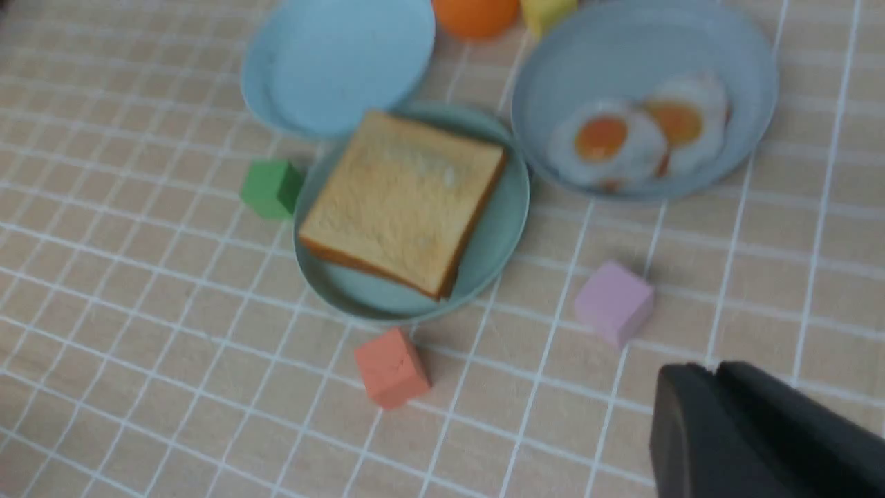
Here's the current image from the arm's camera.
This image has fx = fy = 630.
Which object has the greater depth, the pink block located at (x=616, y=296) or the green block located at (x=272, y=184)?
Probably the green block.
